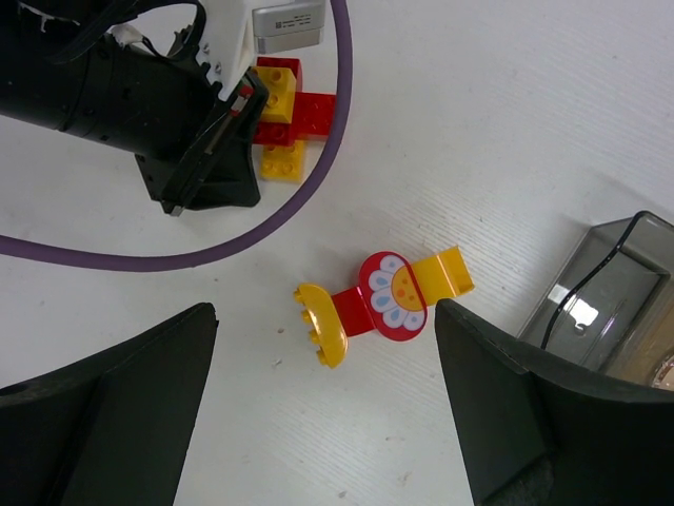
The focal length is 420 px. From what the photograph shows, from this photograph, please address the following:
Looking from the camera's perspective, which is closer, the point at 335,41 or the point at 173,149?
the point at 173,149

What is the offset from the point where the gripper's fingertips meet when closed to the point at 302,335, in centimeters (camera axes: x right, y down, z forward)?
(-2.5, 4.7, 19.7)

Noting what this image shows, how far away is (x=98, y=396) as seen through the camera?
7.8 cm

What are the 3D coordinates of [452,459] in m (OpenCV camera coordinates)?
(0.092, 0.164, 0.334)

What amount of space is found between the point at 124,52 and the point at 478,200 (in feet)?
0.859

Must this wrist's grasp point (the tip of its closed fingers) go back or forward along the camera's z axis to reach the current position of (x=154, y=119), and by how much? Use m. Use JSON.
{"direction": "forward", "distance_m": 0.072}

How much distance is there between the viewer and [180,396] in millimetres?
117

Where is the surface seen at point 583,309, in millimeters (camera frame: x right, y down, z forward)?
(194, 42, 326)

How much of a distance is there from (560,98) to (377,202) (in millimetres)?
169

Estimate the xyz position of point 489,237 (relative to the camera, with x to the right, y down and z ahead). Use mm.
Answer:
(121, -15, 335)

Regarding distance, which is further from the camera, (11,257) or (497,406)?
(11,257)

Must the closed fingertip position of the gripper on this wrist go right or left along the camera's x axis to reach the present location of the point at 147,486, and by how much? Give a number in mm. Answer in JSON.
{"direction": "left", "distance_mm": 40}

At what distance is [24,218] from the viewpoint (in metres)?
0.370

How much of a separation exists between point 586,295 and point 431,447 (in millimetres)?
173

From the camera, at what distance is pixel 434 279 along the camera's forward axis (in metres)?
0.283

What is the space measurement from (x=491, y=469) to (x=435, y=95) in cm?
30.8

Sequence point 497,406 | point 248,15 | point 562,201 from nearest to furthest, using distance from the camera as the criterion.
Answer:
point 497,406
point 248,15
point 562,201

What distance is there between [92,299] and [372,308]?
253 mm

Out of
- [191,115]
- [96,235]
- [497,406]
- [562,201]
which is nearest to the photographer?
[497,406]

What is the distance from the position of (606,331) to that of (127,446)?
1.142 ft

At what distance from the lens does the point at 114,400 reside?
0.084m

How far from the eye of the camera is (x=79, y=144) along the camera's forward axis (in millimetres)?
367

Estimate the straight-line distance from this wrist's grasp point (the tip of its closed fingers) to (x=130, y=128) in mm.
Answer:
152

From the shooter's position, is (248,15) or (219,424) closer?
(248,15)

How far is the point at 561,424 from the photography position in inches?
2.51

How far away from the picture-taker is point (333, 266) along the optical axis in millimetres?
345

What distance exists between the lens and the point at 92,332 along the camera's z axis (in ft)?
1.189
